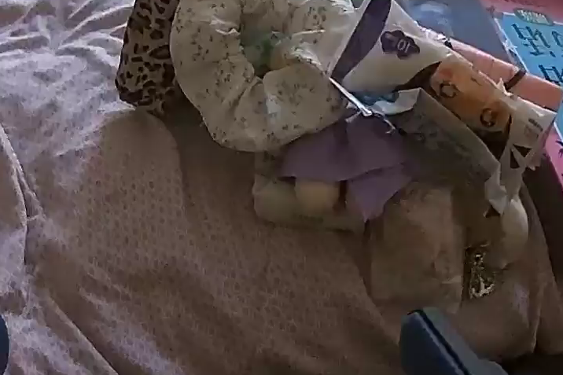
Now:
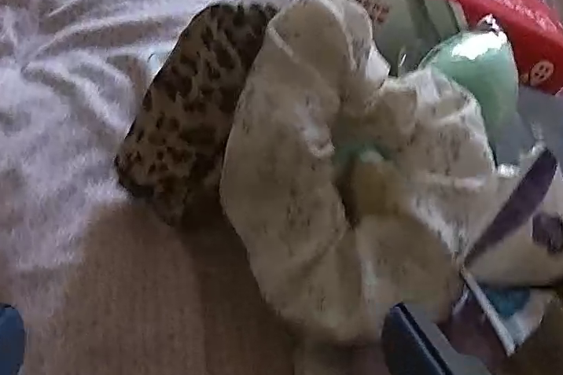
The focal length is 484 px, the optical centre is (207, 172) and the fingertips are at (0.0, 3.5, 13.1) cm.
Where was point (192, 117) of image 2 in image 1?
[155, 41]
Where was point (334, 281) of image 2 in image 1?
[251, 111]
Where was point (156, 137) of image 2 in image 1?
[135, 58]
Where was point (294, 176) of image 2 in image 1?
[213, 51]
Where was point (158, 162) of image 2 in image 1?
[140, 74]
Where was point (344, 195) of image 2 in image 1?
[263, 68]
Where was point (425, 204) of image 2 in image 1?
[301, 48]
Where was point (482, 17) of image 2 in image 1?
out of view
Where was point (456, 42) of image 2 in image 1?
out of view
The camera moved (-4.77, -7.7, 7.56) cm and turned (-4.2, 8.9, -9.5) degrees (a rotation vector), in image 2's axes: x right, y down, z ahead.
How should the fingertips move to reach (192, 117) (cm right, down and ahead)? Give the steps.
Same point in image 1: (155, 41)
Lens distortion: small
Corrected for the turn = (155, 41) rotated by (4.2, -8.9, 9.5) degrees = (102, -15)
Shift in y = -15 - 117 = -132 px
Pixels from centre = -15 - 172 = -187 px
Depth = (focal length * move down - pixels from centre * move ahead) / shift = (484 * (-7.7) - (-187) * 7.56) / (-132) = (-3726.8 - (-1413.72)) / (-132) = -2313.08 / (-132) = 17.5 cm
Right of the camera = (x - centre x) * depth / focal length = (192 - 207) * 17.5 / 484 = -0.5 cm
Down from the camera = (y - centre y) * depth / focal length = (117 - 172) * 17.5 / 484 = -2.0 cm
Offset = (right, down, depth) - fingertips = (-0.5, -2.0, 17.5) - (0.0, 3.5, 13.1) = (-0.5, -5.5, 4.4) cm
Would closing now pinch that exact spot? no
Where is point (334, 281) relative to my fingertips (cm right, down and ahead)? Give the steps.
Same point in image 1: (251, 111)
Lens distortion: small
Corrected for the turn = (251, 111) rotated by (4.2, -8.9, 9.5) degrees = (189, 77)
Shift in y = 77 - 281 = -204 px
Pixels from centre = 77 - 172 = -95 px
Depth = (focal length * move down - pixels from centre * move ahead) / shift = (484 * (-7.7) - (-95) * 7.56) / (-204) = (-3726.8 - (-718.2)) / (-204) = -3008.6 / (-204) = 14.7 cm
Right of the camera ~ 4.1 cm
Down from the camera ~ 3.5 cm
Offset = (right, down, depth) - fingertips = (4.1, 3.5, 14.7) - (0.0, 3.5, 13.1) = (4.1, 0.0, 1.6) cm
Would closing now pinch that exact spot? no
